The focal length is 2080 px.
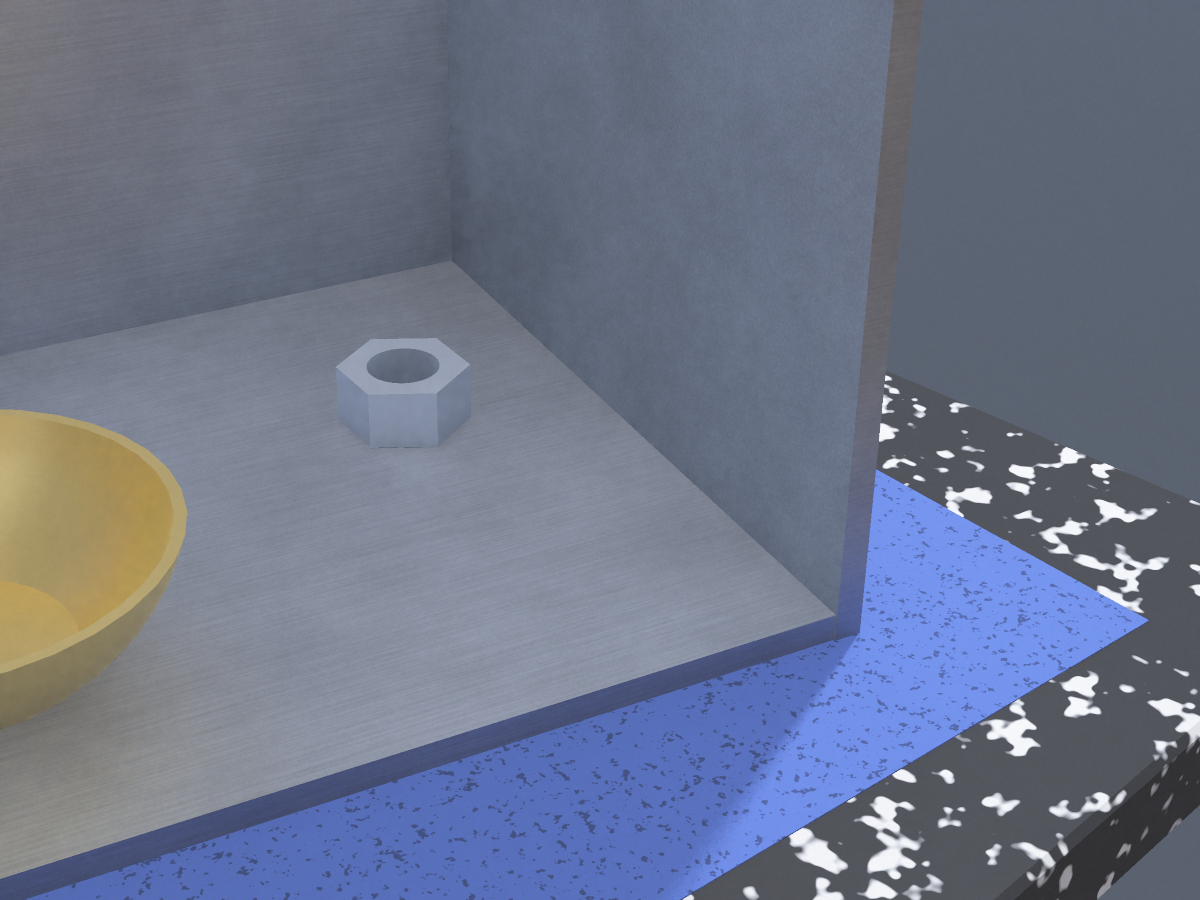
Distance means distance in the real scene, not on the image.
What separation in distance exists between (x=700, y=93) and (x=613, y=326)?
0.092 metres

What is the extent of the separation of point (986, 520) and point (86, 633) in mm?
246

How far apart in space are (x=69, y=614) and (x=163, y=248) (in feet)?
0.530

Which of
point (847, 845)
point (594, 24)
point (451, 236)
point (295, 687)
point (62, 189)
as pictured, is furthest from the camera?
point (451, 236)

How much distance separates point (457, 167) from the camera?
25.59 inches

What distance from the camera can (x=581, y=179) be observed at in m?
0.574

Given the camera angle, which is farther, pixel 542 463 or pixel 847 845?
pixel 542 463

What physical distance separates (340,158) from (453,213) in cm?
4.4

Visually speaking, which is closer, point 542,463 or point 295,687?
point 295,687

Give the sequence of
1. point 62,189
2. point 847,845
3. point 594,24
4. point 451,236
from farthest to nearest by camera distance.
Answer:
1. point 451,236
2. point 62,189
3. point 594,24
4. point 847,845

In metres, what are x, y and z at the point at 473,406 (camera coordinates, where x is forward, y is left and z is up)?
(0.590, 0.036, 0.012)

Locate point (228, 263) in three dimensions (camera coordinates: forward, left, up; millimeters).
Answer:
(633, 113, 57)

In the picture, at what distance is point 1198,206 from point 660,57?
8.722ft

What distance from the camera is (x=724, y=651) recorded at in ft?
1.615

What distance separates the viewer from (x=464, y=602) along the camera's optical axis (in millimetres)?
507

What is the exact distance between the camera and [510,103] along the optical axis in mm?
604

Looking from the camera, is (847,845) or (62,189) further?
(62,189)

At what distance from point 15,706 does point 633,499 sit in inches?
7.06

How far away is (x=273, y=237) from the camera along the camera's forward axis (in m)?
0.637

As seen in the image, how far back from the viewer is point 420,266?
26.27 inches

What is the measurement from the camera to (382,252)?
2.159 feet

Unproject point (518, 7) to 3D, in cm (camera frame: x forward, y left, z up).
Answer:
(58.4, 2.3, 12.4)

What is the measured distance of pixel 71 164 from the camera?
594mm
